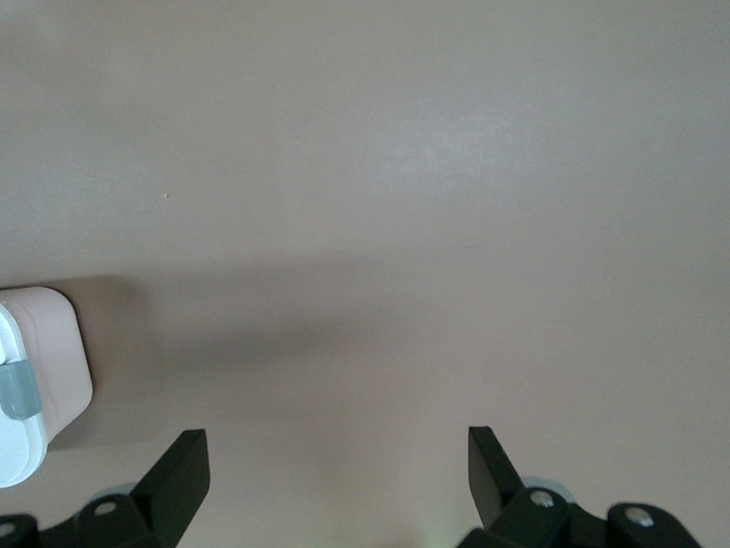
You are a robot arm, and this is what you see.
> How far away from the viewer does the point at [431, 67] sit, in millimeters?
about 559 mm
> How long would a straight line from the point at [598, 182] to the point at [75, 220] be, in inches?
about 28 in
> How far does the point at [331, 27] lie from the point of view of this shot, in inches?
about 22 in
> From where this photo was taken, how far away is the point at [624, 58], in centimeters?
about 55 cm
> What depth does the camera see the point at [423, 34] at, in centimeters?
about 55 cm
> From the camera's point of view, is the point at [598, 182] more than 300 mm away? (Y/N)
Y
